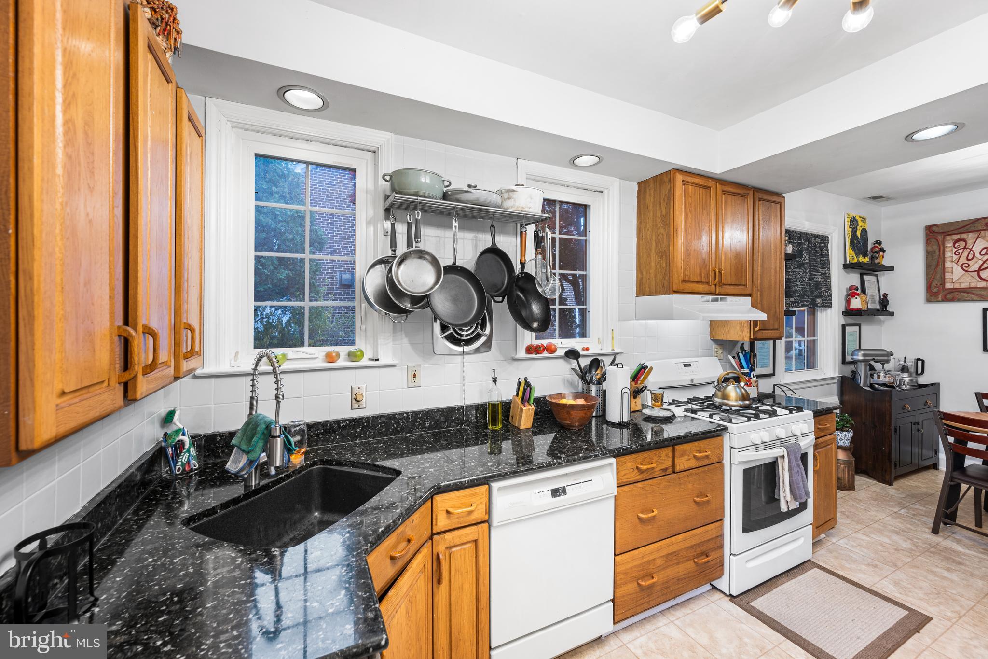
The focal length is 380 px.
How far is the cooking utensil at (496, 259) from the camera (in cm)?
196.4
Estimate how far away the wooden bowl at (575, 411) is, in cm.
203.5
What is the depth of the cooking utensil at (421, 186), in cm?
177.7
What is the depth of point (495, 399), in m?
1.956
